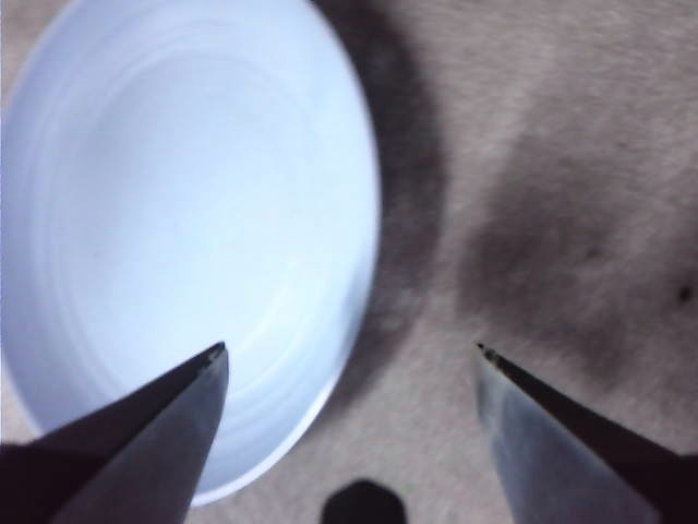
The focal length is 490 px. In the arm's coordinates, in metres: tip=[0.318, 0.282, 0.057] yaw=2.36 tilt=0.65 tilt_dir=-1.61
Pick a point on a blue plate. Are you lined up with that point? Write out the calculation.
Blue plate: pixel (165, 218)
Spot straight below the gripper: (416, 363)
Offset right in the image ≈ -0.108 m
Offset up in the image ≈ 0.053 m
Image right, in the arm's axes = (cos(yaw), sin(yaw)) = (cos(2.36), sin(2.36)) = (-0.710, 0.704)
Image up, in the arm's axes = (-sin(yaw), cos(yaw)) = (-0.704, -0.710)
Move = offset right · image right + offset up · image up = -0.108 · (-0.710, 0.704) + 0.053 · (-0.704, -0.710) = (0.039, -0.114) m
Goal = tip + move = (0.318, 0.282) + (0.039, -0.114) = (0.357, 0.168) m
Length of the move = √(0.039² + (-0.114)²) = 0.120 m
Lined up (within 0.02 m)? 0.120 ≥ 0.02, so no
